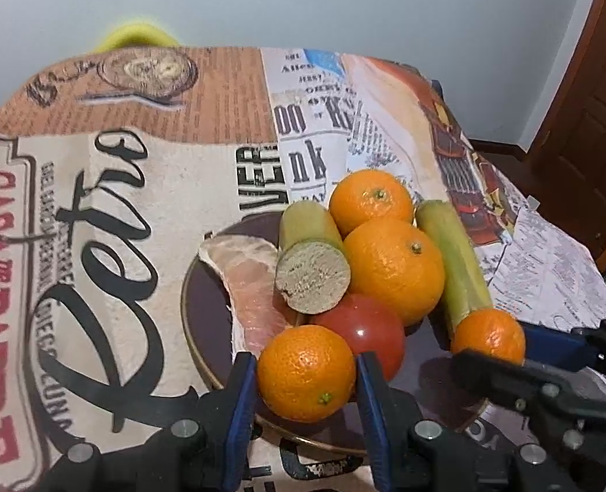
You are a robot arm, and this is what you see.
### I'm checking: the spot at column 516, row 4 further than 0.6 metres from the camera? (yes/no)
Yes

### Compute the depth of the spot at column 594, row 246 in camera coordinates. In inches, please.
58.3

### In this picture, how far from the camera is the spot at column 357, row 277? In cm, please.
18.6

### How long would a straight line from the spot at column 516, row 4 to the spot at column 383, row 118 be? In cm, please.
155.8

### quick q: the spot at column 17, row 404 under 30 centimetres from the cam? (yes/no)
Yes

